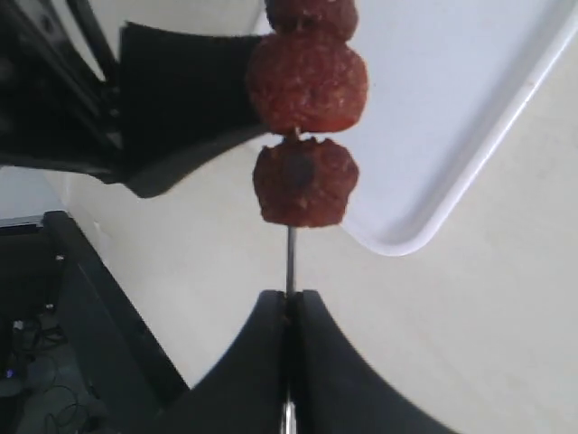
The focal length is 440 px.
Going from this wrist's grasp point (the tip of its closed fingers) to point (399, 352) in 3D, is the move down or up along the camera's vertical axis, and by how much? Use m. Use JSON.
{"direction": "down", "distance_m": 0.056}

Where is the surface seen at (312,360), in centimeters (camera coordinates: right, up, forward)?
(0.5, -3.0, 8.3)

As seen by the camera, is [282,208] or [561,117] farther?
[561,117]

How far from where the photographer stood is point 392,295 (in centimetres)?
26.2

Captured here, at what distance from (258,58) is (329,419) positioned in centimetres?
7.5

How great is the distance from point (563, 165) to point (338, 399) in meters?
0.18

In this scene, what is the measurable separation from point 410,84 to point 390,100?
0.047 ft

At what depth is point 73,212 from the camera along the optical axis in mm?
572

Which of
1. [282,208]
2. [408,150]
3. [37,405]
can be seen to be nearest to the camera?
[282,208]

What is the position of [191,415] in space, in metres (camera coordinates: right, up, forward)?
(-0.014, -0.031, 0.064)

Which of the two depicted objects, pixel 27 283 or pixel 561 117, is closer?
pixel 561 117

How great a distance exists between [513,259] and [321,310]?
0.15 meters

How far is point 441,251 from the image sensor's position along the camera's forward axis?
0.24 m

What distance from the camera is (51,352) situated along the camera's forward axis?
2.50 meters

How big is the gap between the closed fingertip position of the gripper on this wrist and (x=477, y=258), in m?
0.15

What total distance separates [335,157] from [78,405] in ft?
8.84

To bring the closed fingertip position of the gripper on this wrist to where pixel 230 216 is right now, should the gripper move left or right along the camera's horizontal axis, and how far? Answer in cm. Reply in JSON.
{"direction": "left", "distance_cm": 4.6}

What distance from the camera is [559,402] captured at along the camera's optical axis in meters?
0.20

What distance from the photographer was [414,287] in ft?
0.83

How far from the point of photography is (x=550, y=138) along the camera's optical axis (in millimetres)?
205

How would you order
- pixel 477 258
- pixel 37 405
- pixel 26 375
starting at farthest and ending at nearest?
pixel 37 405 → pixel 26 375 → pixel 477 258

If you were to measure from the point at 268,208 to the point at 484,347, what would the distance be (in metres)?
0.18

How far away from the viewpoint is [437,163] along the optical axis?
23.9 centimetres

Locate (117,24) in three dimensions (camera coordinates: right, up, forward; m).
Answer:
(-0.185, 0.190, 0.488)

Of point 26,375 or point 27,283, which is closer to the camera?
point 27,283

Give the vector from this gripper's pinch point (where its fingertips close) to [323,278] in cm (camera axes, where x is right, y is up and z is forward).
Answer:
(2.4, -2.0, 17.7)

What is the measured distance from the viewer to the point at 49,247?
0.53 meters
